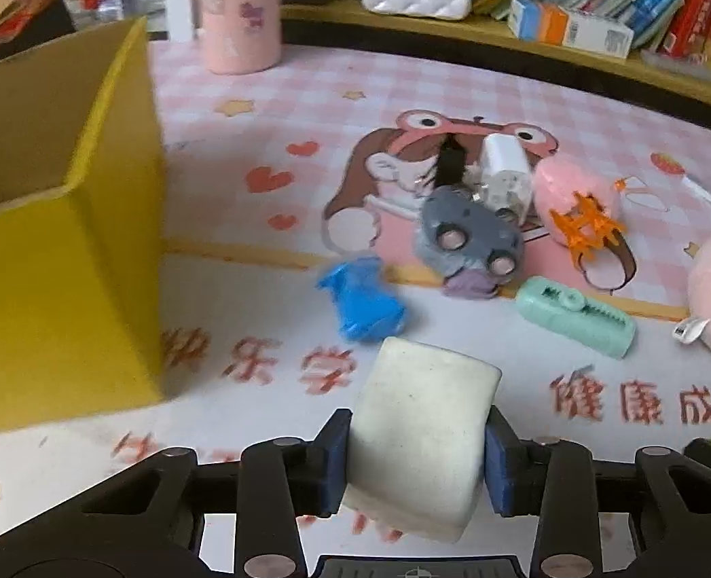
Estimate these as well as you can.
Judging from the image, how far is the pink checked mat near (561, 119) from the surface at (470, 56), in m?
0.161 metres.

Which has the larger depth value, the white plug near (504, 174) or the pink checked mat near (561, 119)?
The pink checked mat.

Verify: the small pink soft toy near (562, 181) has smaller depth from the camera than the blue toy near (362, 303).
No.

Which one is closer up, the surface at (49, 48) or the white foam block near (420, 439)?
The white foam block near (420, 439).

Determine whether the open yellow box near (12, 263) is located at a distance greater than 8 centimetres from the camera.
Yes.

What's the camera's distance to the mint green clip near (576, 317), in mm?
257 millimetres.

